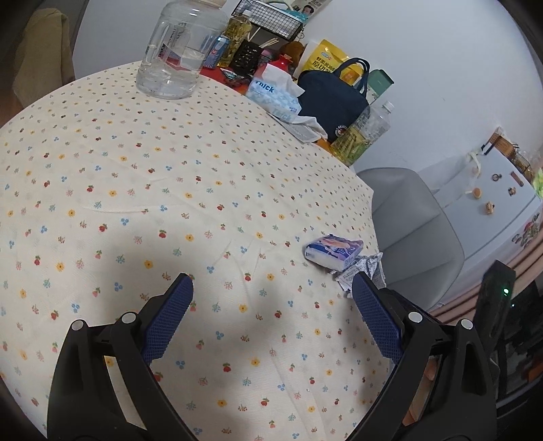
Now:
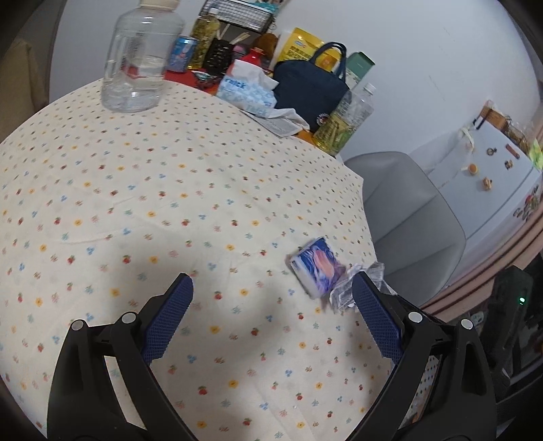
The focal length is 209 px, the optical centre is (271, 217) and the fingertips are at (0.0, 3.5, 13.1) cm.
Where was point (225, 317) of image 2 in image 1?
[253, 299]
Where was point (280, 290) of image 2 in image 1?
[301, 280]
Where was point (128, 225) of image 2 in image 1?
[165, 202]
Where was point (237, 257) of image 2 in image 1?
[265, 245]
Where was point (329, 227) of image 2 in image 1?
[343, 230]
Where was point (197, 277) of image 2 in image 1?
[229, 259]
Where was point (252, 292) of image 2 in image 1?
[277, 277]
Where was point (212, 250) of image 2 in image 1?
[243, 236]
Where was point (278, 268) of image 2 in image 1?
[300, 259]
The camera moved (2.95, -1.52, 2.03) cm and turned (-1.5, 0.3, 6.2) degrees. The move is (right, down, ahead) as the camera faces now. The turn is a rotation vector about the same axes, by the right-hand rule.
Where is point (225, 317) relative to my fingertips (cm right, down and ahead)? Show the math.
In image 1: (253, 299)
Lens distortion: too large to triangulate
Depth ~ 16.1 cm
Right of the camera ~ -3.9 cm
Down from the camera ~ 8.5 cm
From the fingertips = (right, down, depth) - fingertips = (-3.9, 8.5, 16.1) - (0.0, 3.5, 13.1) = (-3.9, 5.0, 3.0) cm
Between the fingers? no
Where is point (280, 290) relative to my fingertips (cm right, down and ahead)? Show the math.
In image 1: (301, 280)
Lens distortion: small
Corrected for the turn = (301, 280) rotated by (1.5, -0.3, -6.2) degrees = (306, 271)
Parallax in x = 306 - 280 = 26 px
Pixels from centre = 306 - 271 = 35 px
Depth = (focal length * move right - pixels from centre * move ahead) / parallax = (209 * 2.95 - 35 * 2.03) / 26 = (616.55 - 71.05) / 26 = 545.5 / 26 = 21.0 cm
Right of the camera ~ 1.0 cm
Down from the camera ~ 7.7 cm
From the fingertips = (right, down, depth) - fingertips = (1.0, 7.7, 21.0) - (0.0, 3.5, 13.1) = (1.0, 4.2, 7.9) cm
Between the fingers? no
